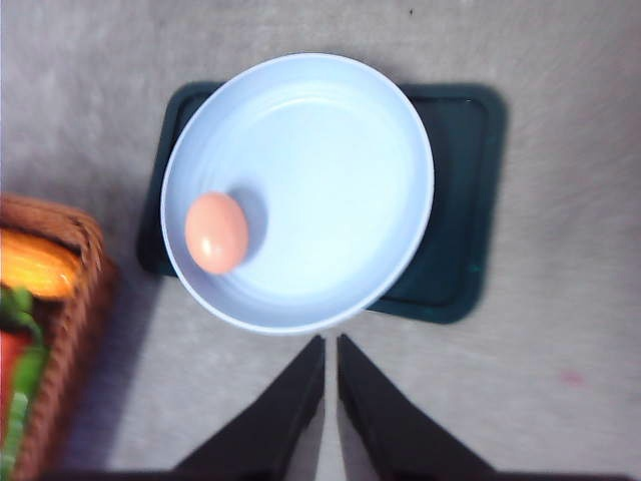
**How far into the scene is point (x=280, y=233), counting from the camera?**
33.2 cm.

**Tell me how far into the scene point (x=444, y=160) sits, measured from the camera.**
31.4 cm.

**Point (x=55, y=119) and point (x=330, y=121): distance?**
27.4 cm.

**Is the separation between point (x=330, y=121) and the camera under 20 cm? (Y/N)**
N.

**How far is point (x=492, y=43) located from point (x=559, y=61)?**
4.6 cm.

